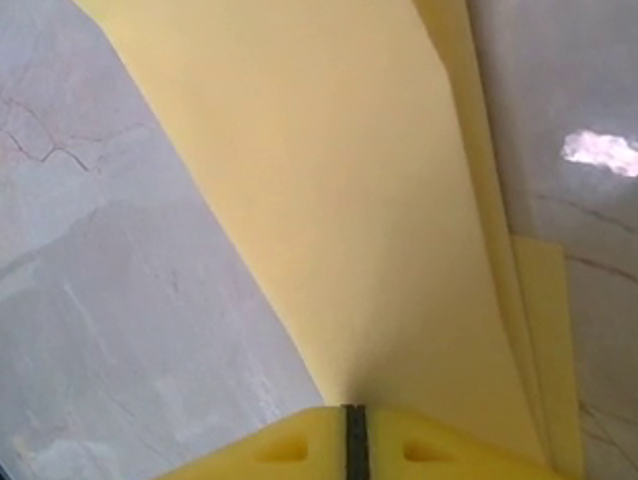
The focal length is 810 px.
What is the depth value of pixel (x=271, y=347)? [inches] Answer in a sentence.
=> It's roughly 4.3 in from the lens.
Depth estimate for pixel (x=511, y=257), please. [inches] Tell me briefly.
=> Estimated at 2.8 in.
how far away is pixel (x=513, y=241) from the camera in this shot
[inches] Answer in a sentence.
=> The depth is 2.7 in.
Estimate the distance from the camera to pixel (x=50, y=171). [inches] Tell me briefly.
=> About 5.9 in from the camera.
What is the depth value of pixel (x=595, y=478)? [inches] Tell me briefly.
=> 2.9 in, roughly.
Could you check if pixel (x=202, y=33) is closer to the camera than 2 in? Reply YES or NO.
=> NO
